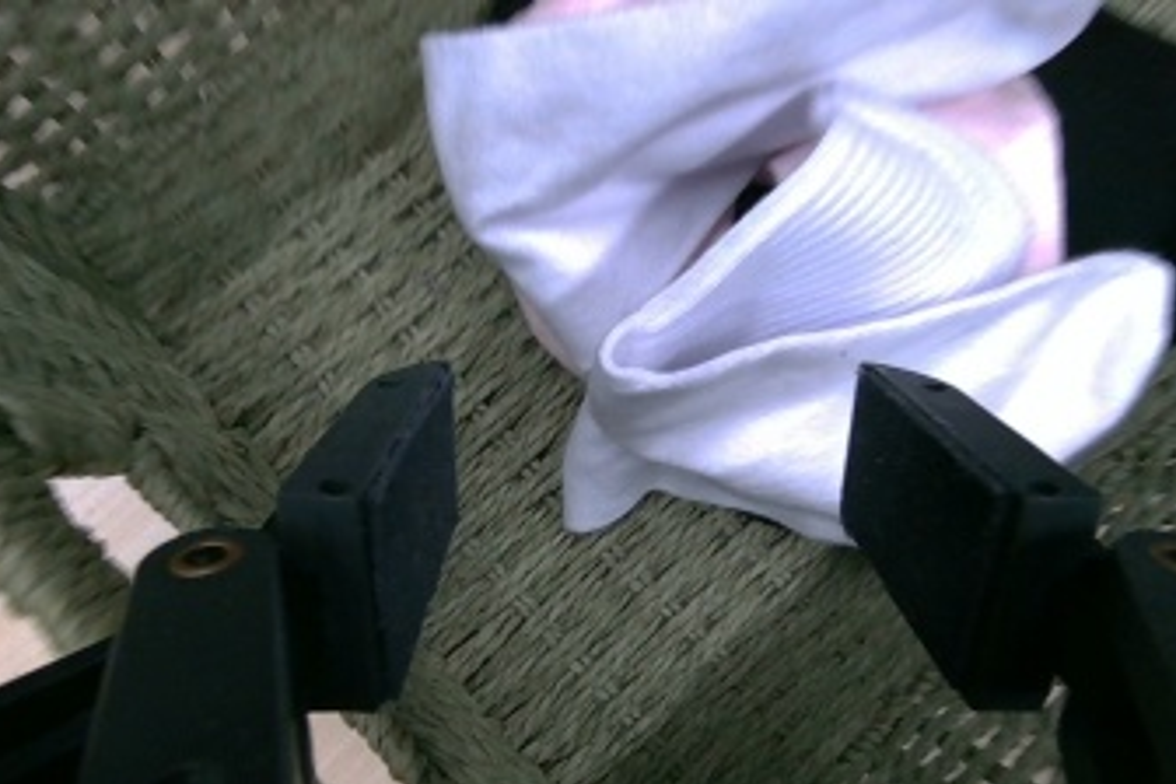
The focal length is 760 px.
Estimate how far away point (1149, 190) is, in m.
0.217
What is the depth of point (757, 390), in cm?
16.2
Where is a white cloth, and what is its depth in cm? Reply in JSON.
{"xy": [841, 351], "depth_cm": 16.3}
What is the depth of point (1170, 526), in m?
0.183
